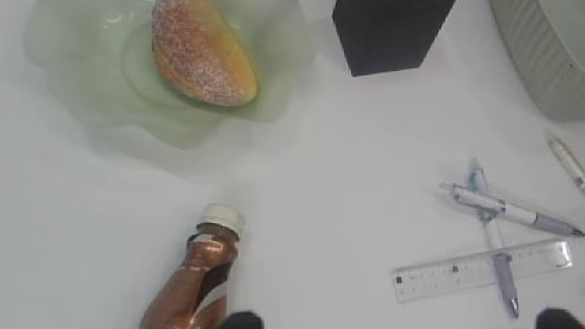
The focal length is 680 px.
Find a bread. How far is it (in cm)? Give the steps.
Position in the image: (201, 59)
Opposite edges: (162, 74), (231, 30)
Span in the image = sqrt((231 - 162)^2 + (74 - 30)^2) = 82 px
Actual span: about 6.6 cm
Depth = focal length * actual span / span in the image = 680 * 6.6 / 82 = 54.7 cm
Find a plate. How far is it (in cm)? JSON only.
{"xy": [87, 35], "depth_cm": 56.9}
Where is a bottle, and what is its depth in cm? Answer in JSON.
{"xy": [188, 307], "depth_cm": 46.6}
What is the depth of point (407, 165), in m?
0.621
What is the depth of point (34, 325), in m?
0.487
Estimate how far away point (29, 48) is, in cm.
51.8
